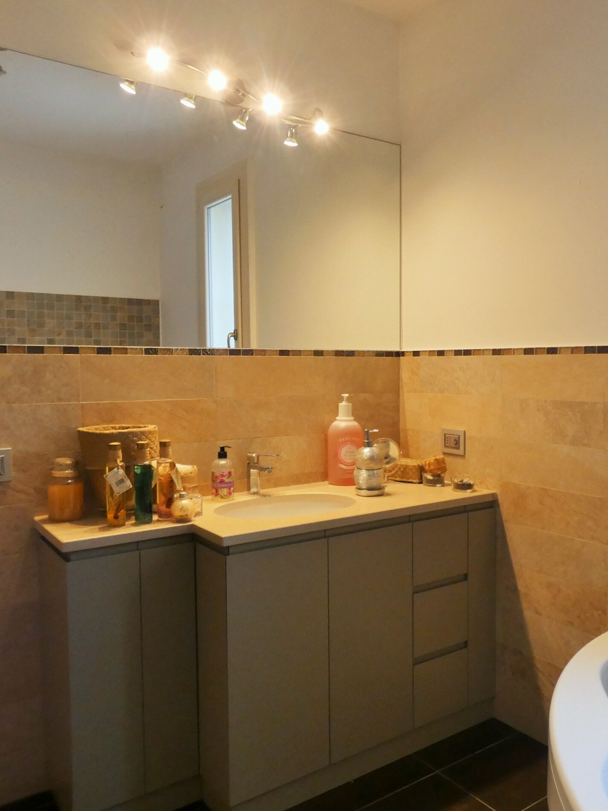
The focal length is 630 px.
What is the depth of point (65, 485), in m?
1.902
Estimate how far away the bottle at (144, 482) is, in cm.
191.1
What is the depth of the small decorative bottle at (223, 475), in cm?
222.9
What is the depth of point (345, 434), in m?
2.420
